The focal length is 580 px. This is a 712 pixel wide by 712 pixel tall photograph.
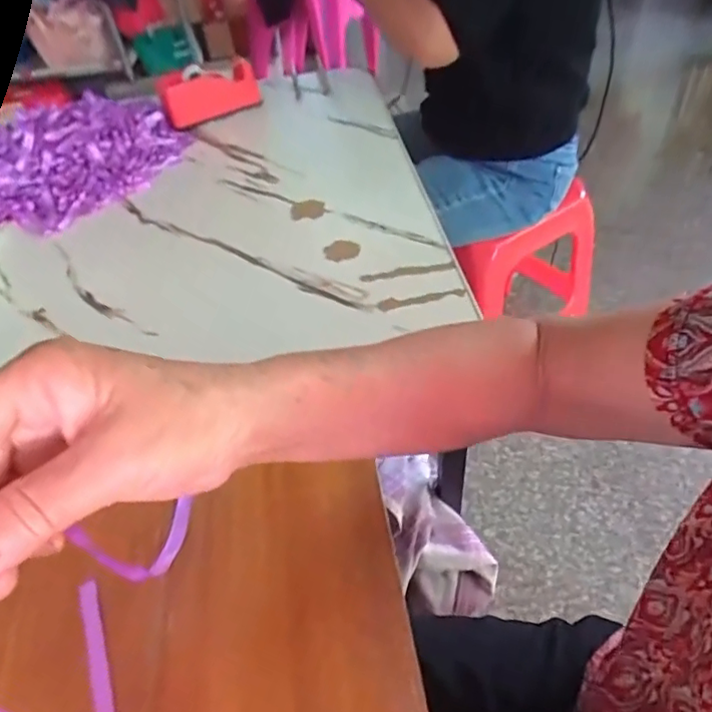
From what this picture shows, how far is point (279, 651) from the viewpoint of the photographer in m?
0.32

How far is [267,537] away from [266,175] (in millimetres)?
576

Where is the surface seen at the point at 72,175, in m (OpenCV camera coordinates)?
(-0.385, -0.244, 0.789)

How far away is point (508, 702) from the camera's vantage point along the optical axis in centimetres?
40.1

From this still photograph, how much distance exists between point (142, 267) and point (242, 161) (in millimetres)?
262

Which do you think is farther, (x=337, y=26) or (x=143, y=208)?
(x=337, y=26)

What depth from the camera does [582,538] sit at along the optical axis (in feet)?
3.73

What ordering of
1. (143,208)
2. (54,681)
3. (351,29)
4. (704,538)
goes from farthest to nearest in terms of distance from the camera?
(351,29) → (143,208) → (54,681) → (704,538)

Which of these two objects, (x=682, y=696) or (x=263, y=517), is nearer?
(x=682, y=696)

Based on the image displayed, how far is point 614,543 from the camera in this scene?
112.4cm

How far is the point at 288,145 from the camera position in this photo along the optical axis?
939mm

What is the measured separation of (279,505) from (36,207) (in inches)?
23.48

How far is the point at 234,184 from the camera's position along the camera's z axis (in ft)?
2.60

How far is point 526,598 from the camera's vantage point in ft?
3.50

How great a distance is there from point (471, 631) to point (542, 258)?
1075 mm

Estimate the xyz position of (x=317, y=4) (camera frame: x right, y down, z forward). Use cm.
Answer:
(-15.8, -144.3, 238.6)

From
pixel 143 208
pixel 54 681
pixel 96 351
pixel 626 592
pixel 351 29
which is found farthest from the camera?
pixel 351 29

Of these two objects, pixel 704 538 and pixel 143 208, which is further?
pixel 143 208

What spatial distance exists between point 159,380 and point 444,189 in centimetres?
91.5

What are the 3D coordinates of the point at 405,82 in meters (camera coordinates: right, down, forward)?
(0.101, -0.557, 1.185)

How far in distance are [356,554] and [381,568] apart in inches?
0.71

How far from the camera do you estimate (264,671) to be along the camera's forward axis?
31.5 centimetres

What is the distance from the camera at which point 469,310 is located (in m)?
0.57
